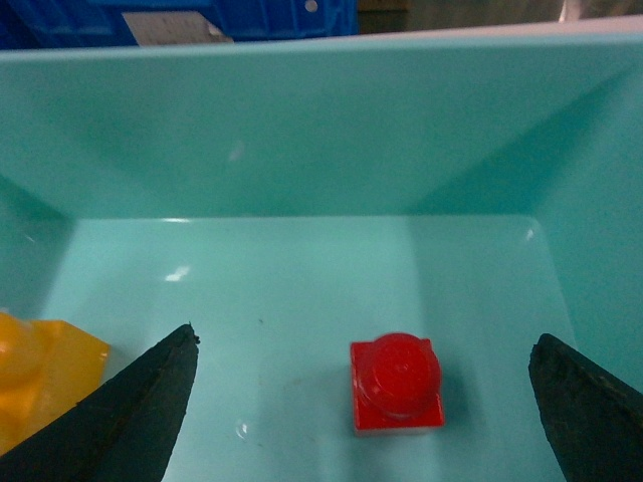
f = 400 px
(1) Quick one: the red block seen at (397, 384) or the blue box seen at (266, 18), which is farther out from the camera?
Solution: the blue box
(2) The surface at (179, 300) and the surface at (159, 453): which is further from the camera?
Solution: the surface at (179, 300)
(3) How far from the camera would you say the surface at (432, 295) is, in cm?
Solution: about 19.6 centimetres
(4) Is the surface at (198, 315) further back in the scene than the surface at (386, 105)? Reply YES or NO.
Solution: YES
